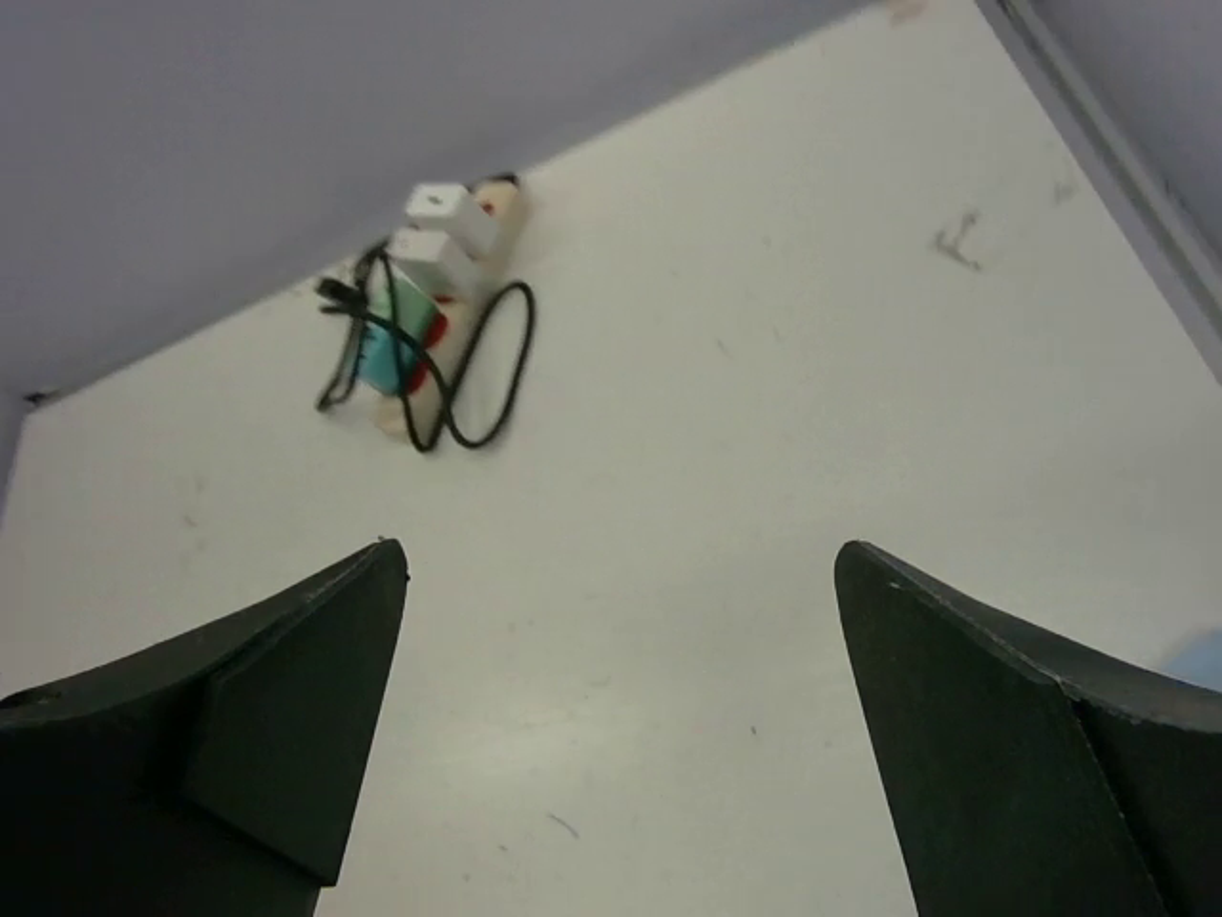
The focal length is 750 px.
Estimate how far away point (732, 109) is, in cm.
63.4
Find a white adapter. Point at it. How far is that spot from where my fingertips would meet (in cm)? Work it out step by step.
Where the fingertips would meet: at (619, 561), depth ~ 14.9 cm
White adapter: at (443, 209), depth ~ 59.5 cm
Ahead = object depth - fingertip depth = 59.5 - 14.9 = 44.6 cm
Right of the fingertips ~ -14.4 cm
Down from the fingertips ~ -22.6 cm
Total distance = sqrt(ahead**2 + right**2 + down**2) = sqrt(44.6**2 + (-14.4)**2 + (-22.6)**2) = 52.0 cm
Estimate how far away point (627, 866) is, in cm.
44.2
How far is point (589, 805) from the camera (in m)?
0.464
